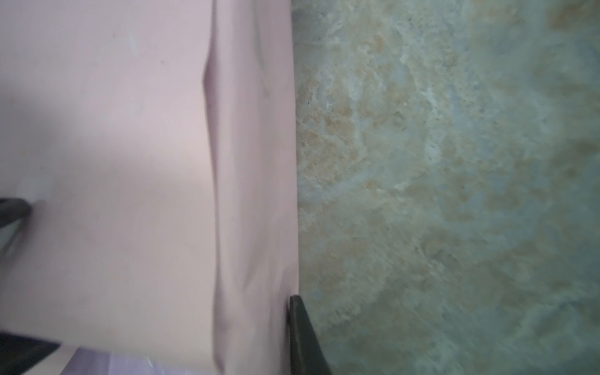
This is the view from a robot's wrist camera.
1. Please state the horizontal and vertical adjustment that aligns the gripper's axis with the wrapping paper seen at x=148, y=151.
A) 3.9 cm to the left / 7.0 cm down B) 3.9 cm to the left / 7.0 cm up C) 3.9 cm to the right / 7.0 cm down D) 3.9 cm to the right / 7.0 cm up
B)
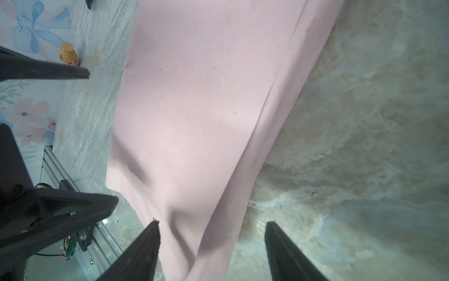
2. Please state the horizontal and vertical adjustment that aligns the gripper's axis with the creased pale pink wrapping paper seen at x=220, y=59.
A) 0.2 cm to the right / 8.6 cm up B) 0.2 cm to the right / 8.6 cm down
A)
